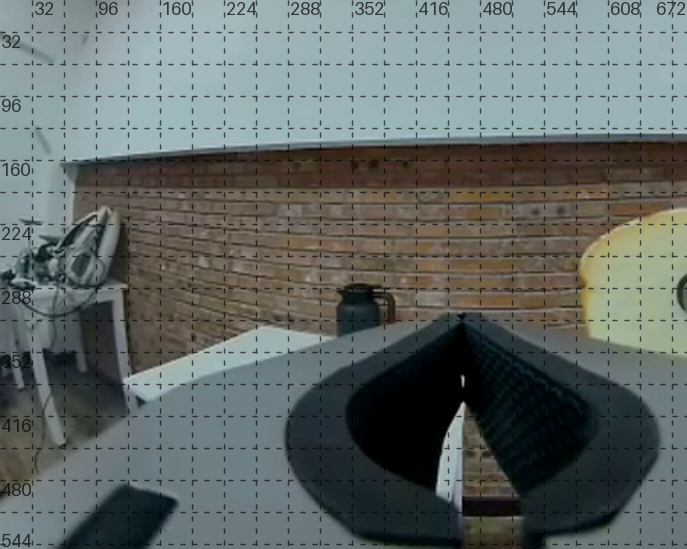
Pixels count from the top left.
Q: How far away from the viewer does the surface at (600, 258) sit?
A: It's 14.1 centimetres away.
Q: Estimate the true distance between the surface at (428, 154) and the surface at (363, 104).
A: About 27.6 centimetres.
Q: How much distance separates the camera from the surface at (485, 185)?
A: 87.6 centimetres from the camera.
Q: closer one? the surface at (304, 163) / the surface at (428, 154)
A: That's the surface at (428, 154).
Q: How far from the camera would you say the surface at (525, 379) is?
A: I'd say 7.4 centimetres.
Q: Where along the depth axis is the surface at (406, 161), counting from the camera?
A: 98.3 centimetres or so.
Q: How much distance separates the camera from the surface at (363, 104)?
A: I'd estimate 87.6 centimetres.
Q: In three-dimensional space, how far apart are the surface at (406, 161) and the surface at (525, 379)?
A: 100.9 centimetres
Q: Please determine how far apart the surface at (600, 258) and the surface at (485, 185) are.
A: It's about 83.7 centimetres.
